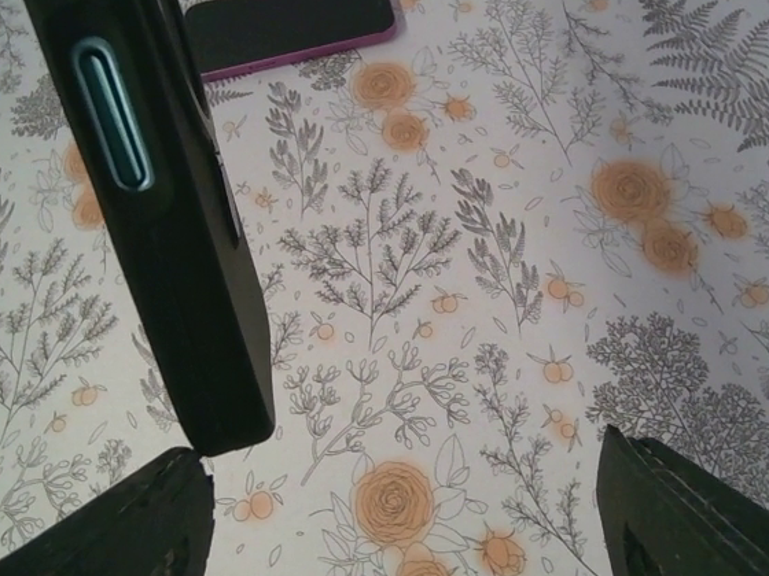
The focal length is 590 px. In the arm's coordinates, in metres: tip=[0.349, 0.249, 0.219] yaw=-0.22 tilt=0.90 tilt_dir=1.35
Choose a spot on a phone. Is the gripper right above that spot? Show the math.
Phone: at (327, 14)
Going straight down, the gripper lands at: (426, 529)
Gap right in the image ≈ -0.065 m
Gap up in the image ≈ 0.329 m
Image right, in the arm's axes = (cos(yaw), sin(yaw)) = (cos(-0.22), sin(-0.22)) = (0.976, -0.218)
Image up, in the arm's axes = (-sin(yaw), cos(yaw)) = (0.218, 0.976)
Move = gap right × image right + gap up × image up = -0.065 × (0.976, -0.218) + 0.329 × (0.218, 0.976) = (0.008, 0.335) m
New position = tip + move = (0.349, 0.249) + (0.008, 0.335) = (0.357, 0.584) m
Distance to move = √(0.008² + 0.335²) = 0.335 m
Lined up (within 0.02 m)? 0.335 ≥ 0.02, so no
